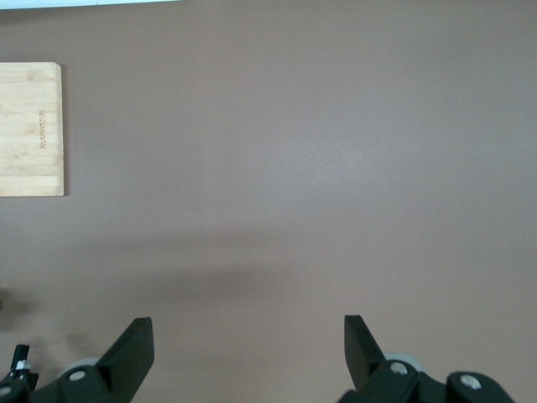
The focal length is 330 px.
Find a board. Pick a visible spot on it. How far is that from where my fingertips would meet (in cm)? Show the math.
Where the fingertips would meet: pixel (249, 321), depth ≈ 16.4 cm
Board: pixel (30, 86), depth ≈ 57.6 cm
Ahead = object depth - fingertip depth = 57.6 - 16.4 = 41.2 cm
Right of the fingertips ≈ -41.9 cm
Down from the fingertips ≈ -26.9 cm
Distance = sqrt(ahead^2 + right^2 + down^2) = sqrt(41.2^2 + (-41.9)^2 + (-26.9)^2) = 64.6 cm
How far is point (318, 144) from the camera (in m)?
0.586
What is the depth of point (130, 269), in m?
0.601
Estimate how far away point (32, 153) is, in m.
0.580
